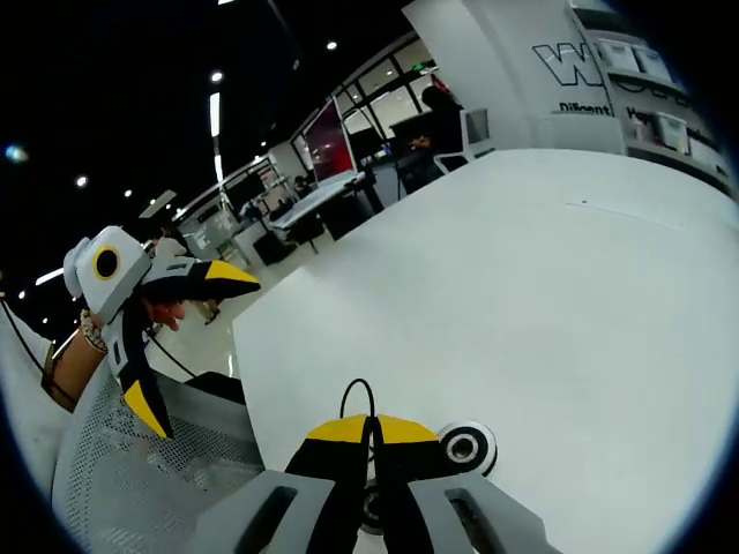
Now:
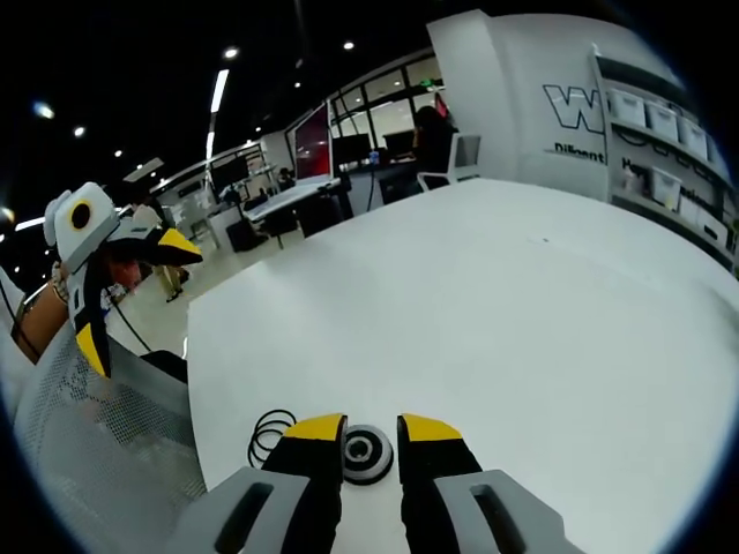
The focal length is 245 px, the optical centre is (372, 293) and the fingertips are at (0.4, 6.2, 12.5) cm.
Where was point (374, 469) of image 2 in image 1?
[481, 467]
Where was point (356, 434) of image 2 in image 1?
[459, 431]
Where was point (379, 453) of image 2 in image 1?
[484, 450]
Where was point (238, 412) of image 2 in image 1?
[299, 423]
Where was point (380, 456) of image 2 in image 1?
[486, 454]
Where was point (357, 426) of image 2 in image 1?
[457, 422]
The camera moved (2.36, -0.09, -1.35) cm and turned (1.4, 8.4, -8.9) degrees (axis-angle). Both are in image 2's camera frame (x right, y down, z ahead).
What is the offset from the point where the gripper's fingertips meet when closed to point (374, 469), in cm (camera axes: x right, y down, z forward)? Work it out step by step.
Same point in image 1: (481, 467)
Lens distortion: too large to triangulate
Depth ≈ 12.9 cm
Right of the camera ≈ 0.1 cm
Down from the camera ≈ 11.4 cm
From the fingertips = (right, down, depth) - fingertips = (0.1, 11.4, 12.9) - (0.4, 6.2, 12.5) = (-0.3, 5.2, 0.4) cm
Would closing now pinch that exact spot? no
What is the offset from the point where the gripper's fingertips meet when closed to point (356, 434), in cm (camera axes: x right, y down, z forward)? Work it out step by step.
Same point in image 1: (459, 431)
Lens distortion: too large to triangulate
Depth ≈ 15.0 cm
Right of the camera ≈ -1.1 cm
Down from the camera ≈ 9.8 cm
From the fingertips = (right, down, depth) - fingertips = (-1.1, 9.8, 15.0) - (0.4, 6.2, 12.5) = (-1.5, 3.6, 2.5) cm
Would closing now pinch that exact spot? no
